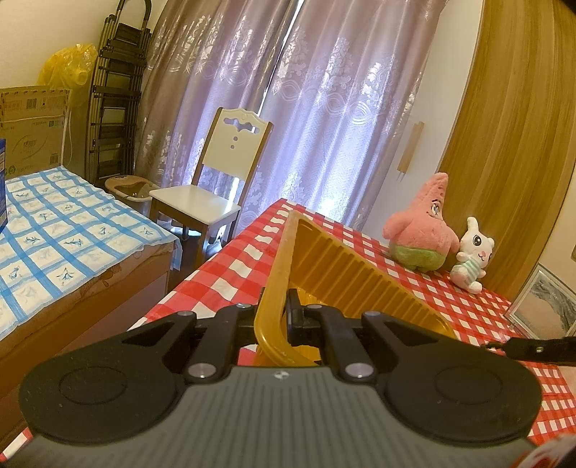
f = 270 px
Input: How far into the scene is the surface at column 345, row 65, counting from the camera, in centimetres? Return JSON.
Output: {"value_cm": 129.8}
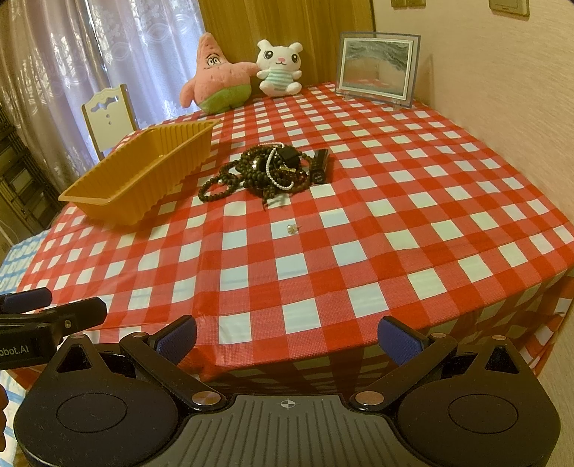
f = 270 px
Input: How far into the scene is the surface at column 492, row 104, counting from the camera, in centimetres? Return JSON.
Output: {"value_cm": 33.2}
